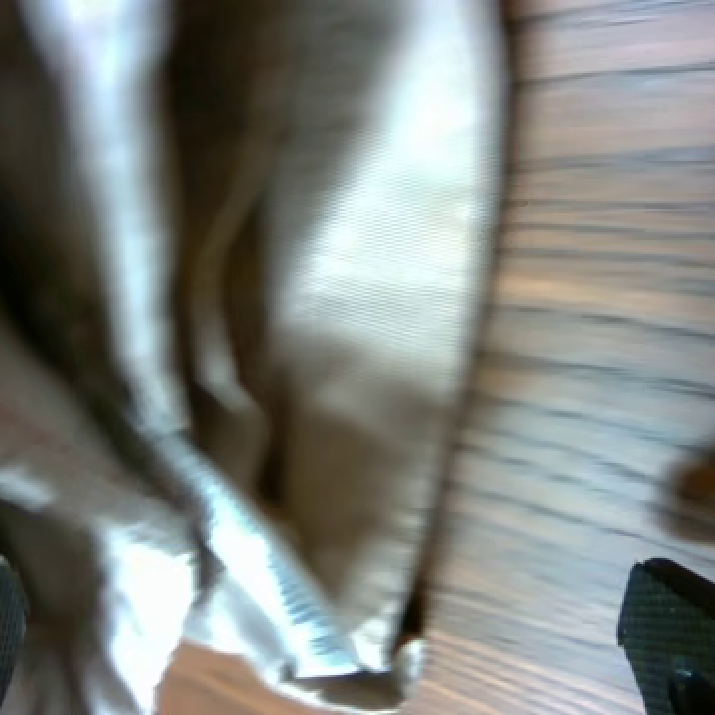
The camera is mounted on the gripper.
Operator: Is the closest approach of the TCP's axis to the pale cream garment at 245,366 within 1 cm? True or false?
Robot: False.
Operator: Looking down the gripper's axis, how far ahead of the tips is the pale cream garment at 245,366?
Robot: 4.2 cm more.
